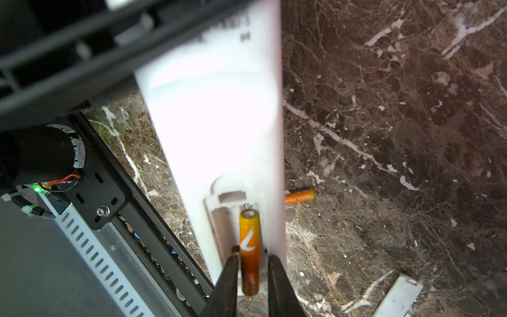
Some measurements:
What's the biggest dimension of the orange battery at [249, 217]?
about 4.4 centimeters
